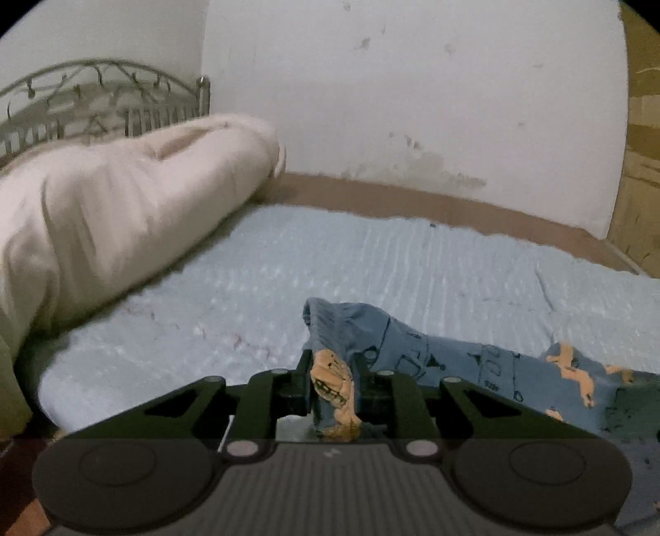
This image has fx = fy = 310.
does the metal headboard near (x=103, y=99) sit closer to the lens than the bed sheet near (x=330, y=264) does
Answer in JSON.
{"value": false}
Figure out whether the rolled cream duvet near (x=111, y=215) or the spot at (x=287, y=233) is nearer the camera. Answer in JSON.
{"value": "rolled cream duvet near (x=111, y=215)"}
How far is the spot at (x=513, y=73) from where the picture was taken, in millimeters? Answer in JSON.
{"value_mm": 953}
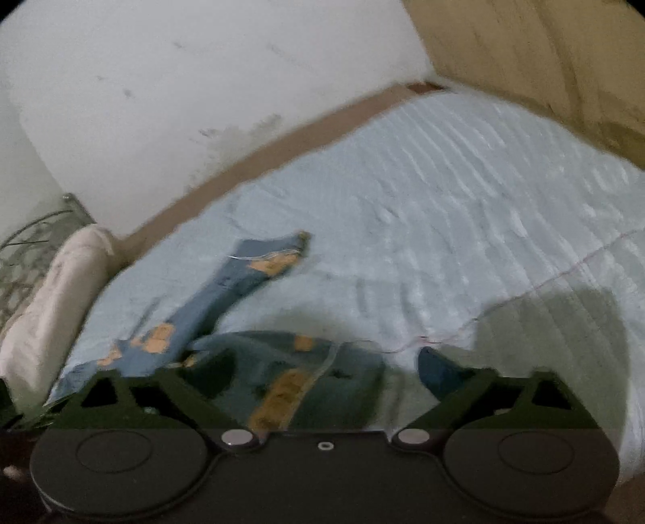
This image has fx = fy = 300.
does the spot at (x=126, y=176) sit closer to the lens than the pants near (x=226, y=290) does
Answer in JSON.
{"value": false}
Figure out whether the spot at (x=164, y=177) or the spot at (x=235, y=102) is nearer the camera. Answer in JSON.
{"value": "spot at (x=235, y=102)"}
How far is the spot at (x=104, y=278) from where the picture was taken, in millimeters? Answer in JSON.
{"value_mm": 951}
